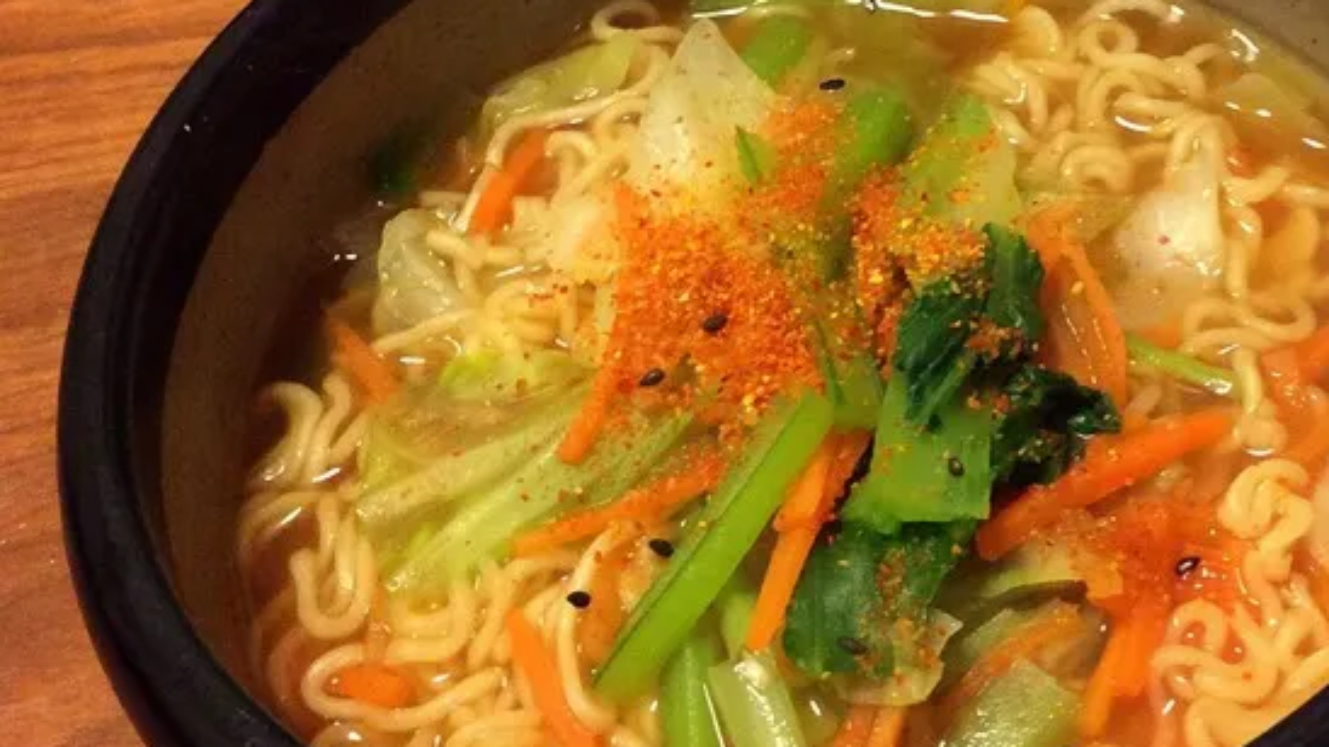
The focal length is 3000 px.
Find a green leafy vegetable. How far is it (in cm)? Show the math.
Pixel: (939, 464)
Edges: (837, 677), (1036, 260)
Span in the image = √((1036 − 837)² + (677 − 260)²) = 462 px
Real span ≈ 6.0 cm
Depth = focal length × real span / span in the image = 3000 × 6.0 / 462 = 39.0 cm
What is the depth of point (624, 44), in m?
0.455
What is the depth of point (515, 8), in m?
0.441
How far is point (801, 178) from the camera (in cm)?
43.7
